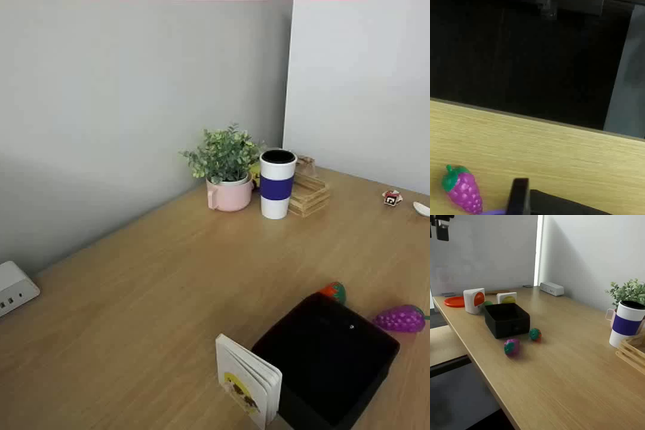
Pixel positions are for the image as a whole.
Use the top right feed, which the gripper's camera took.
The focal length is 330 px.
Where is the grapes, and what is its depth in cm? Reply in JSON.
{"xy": [465, 192], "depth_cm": 43.6}
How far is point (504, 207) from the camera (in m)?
0.488
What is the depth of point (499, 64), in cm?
121.3
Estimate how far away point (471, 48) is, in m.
1.194
